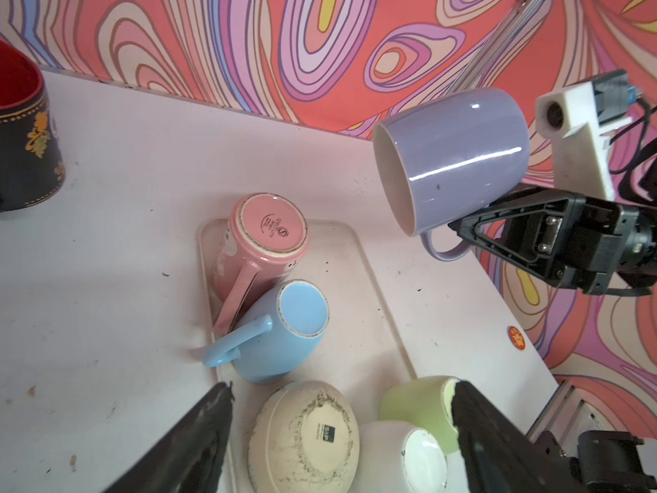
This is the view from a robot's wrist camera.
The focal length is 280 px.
(1) Scanning upward from the bottom edge of the image, which of the white mug at (401, 456) or the lavender mug at (451, 148) do you hit first? Return JSON.
Solution: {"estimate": "the white mug"}
(2) To focus on the lavender mug at (451, 148) instead of the pale green mug at (418, 401), should a photographer set the lens farther or nearer? Return JSON.
Solution: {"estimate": "nearer"}
(3) Which way, right or left, would I slide the gripper in a photo edit to move it away from the pale green mug at (418, 401)? Return JSON.
Solution: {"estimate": "left"}
